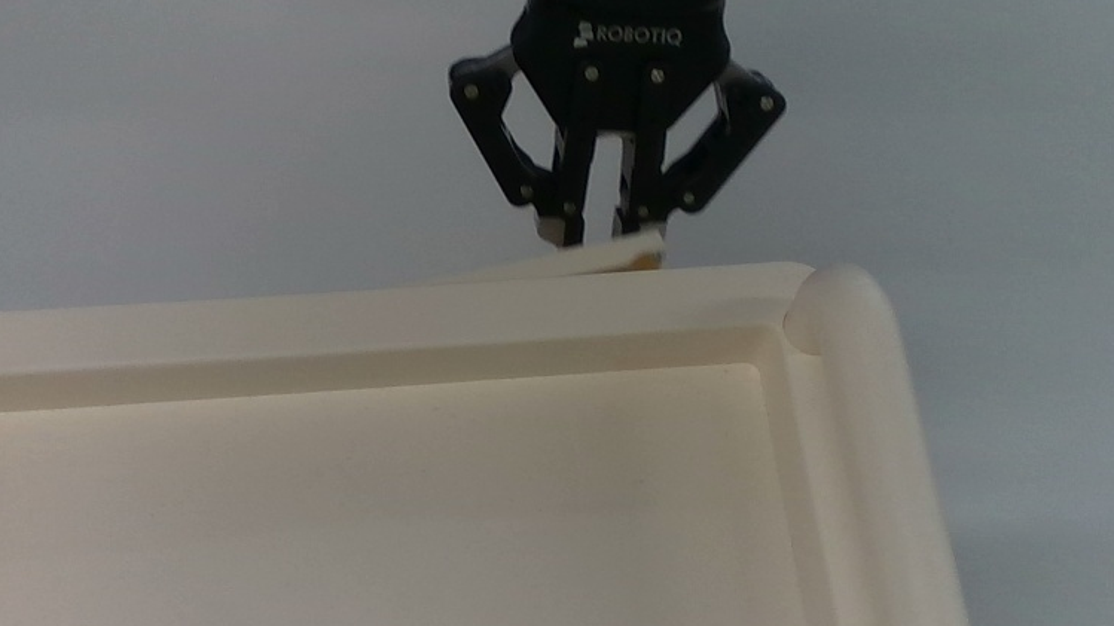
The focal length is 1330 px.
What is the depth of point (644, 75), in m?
0.497
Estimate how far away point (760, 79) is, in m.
0.523
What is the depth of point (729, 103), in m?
0.519
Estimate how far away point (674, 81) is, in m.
0.498
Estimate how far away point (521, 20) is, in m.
0.509
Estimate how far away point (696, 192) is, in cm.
52.8
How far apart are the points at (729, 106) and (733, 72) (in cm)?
1.3
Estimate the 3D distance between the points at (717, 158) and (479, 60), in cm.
10.1
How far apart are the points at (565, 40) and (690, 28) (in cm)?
4.7
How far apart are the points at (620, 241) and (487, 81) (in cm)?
8.7
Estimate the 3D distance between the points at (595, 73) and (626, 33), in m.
0.020
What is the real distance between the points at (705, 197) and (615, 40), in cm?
7.4
